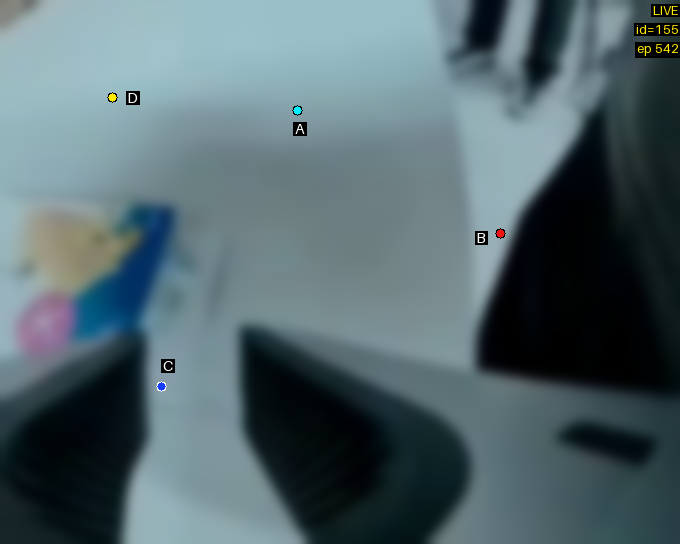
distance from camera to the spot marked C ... 0.148 metres
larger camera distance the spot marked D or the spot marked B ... The spot marked B
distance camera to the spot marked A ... 0.238 metres
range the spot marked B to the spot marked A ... 1.053 metres
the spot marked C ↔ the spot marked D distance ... 0.239 metres
